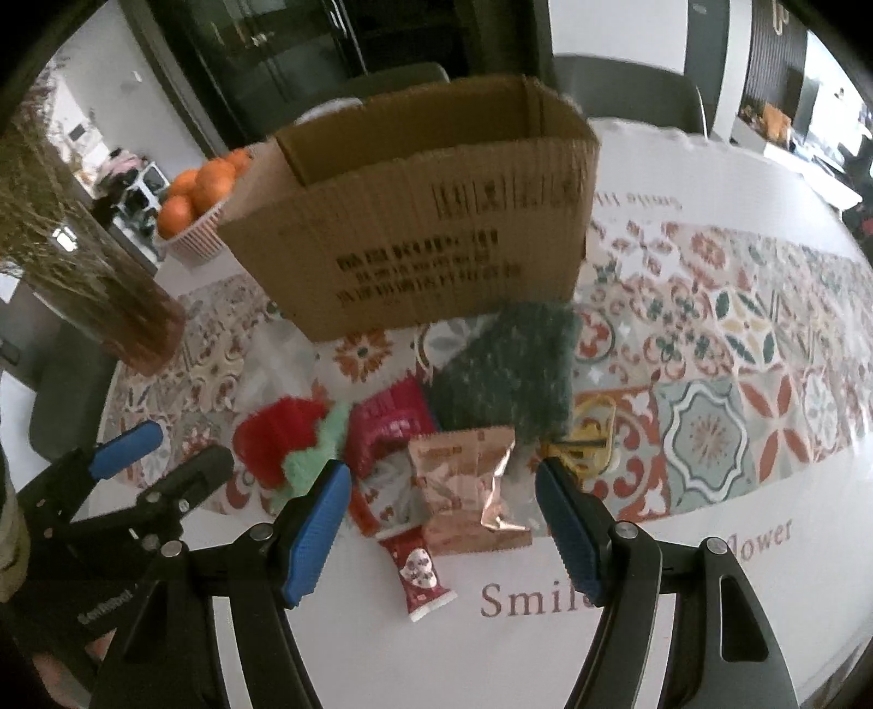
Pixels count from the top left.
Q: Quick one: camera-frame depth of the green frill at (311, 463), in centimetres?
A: 18.7 cm
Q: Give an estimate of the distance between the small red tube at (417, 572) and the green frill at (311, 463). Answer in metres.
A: 0.094 m
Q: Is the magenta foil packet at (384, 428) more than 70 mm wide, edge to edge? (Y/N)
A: N
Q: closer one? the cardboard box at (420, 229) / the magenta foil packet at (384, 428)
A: the cardboard box
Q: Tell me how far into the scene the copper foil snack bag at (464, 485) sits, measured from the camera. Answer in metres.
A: 0.185 m
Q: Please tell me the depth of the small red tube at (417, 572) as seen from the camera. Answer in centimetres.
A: 18.5 cm
